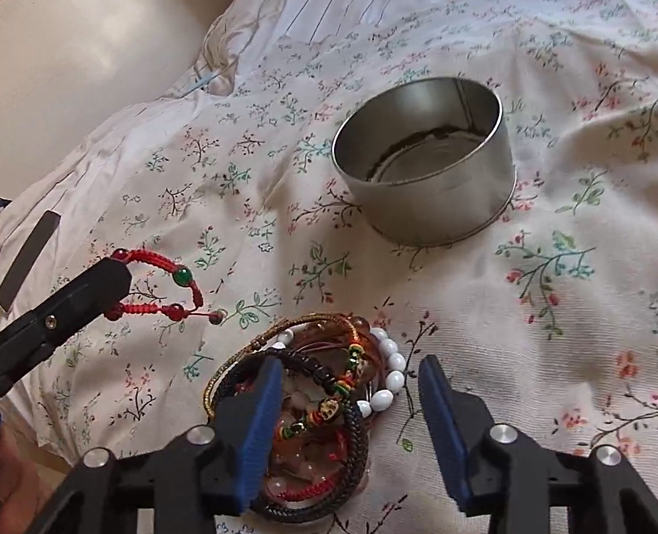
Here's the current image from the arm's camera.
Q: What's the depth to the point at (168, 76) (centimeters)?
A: Looks like 77.7 centimeters.
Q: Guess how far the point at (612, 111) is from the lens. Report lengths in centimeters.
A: The depth is 14.6 centimeters.
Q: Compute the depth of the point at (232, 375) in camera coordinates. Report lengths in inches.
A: Somewhere near 6.4 inches.
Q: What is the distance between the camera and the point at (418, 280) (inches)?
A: It's roughly 7.1 inches from the lens.
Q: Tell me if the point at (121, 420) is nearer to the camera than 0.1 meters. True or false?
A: false
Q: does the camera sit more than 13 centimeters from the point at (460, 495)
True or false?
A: false
